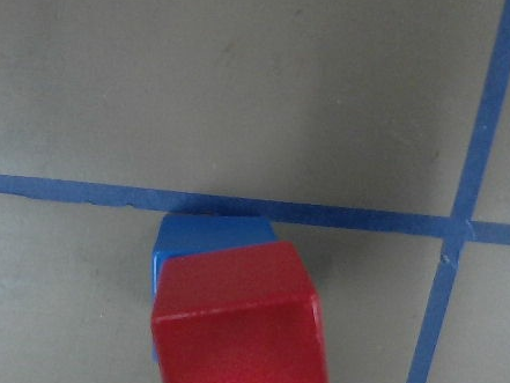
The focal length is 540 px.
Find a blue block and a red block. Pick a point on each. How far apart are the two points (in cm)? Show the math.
Blue block: pixel (185, 235), depth ≈ 21.6 cm
Red block: pixel (237, 322), depth ≈ 15.2 cm
Gap across the image ≈ 3.1 cm
Depth gap = 21.6 - 15.2 = 6.4 cm
Straight-line distance = sqrt(gap across the image^2 + depth gap^2) = sqrt(3.1^2 + 6.4^2) = 7.1 cm
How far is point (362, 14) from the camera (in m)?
0.213
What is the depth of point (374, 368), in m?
0.270
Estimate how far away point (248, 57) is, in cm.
21.9
